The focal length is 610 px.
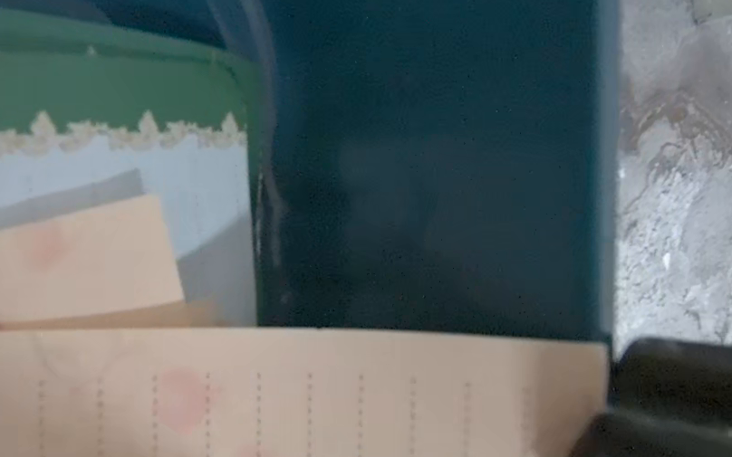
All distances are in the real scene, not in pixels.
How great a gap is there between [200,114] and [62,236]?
0.106 ft

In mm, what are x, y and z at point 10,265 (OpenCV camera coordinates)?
(-50, 5, 80)

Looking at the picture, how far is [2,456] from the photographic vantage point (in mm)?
72

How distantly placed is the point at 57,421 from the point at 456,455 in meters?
0.057

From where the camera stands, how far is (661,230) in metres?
0.238

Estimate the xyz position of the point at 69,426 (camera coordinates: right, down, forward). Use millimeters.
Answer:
(-40, 25, 76)

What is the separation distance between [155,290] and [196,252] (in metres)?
0.012

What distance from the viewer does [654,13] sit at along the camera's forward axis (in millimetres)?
228

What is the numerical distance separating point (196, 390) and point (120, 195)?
3.3cm

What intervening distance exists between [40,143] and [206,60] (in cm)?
3.2

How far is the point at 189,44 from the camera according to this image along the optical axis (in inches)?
4.19

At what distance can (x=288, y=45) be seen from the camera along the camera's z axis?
0.381 ft

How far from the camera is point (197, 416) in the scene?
82 mm

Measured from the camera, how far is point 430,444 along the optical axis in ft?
0.289

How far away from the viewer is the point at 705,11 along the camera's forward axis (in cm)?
24.2

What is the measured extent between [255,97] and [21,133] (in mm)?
43

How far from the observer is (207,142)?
0.107 meters

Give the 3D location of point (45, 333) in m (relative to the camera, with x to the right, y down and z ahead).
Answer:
(-0.043, 0.013, 0.076)
